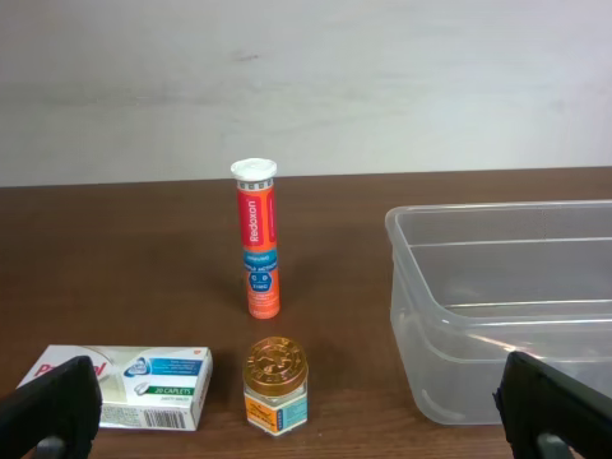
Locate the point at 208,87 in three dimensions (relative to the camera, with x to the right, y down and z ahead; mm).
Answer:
(-132, -192, 558)

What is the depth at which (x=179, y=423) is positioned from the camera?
0.257m

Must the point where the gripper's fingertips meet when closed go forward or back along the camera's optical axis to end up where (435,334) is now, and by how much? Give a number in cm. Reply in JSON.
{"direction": "forward", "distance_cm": 13.0}

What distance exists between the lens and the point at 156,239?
1.557 ft

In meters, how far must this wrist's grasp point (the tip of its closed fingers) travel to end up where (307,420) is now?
0.199

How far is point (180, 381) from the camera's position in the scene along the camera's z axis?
10.41 inches

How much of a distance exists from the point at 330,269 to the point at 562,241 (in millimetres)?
204

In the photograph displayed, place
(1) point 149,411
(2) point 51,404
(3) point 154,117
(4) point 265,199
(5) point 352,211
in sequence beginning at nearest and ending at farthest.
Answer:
(2) point 51,404 → (1) point 149,411 → (4) point 265,199 → (5) point 352,211 → (3) point 154,117

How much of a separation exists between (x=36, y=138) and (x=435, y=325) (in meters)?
0.600

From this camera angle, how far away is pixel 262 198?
29.6 cm

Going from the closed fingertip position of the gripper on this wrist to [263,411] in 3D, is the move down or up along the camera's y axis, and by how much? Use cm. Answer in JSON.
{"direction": "down", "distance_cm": 7.6}

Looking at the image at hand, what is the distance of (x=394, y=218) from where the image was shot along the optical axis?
30.4 cm

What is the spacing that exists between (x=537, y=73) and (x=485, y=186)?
0.172 meters

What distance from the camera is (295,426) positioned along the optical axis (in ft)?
0.861

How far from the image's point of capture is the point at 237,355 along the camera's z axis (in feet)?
1.052

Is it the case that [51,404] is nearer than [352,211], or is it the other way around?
[51,404]

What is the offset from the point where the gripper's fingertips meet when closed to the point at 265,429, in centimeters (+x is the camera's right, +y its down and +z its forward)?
(-2.4, 9.1, 16.3)

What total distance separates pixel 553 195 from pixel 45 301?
616mm

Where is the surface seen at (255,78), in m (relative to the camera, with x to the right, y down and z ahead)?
(-0.068, -0.203, 0.556)

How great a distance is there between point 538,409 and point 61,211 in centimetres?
58.7

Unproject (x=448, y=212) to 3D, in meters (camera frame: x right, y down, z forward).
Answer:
(0.108, -0.013, 0.315)

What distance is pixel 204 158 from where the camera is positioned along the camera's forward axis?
0.606 metres

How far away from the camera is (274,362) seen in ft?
0.818

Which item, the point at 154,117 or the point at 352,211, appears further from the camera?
the point at 154,117

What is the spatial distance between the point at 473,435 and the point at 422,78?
0.461 m

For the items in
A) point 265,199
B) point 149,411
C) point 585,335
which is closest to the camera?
point 585,335

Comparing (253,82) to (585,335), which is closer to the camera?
(585,335)
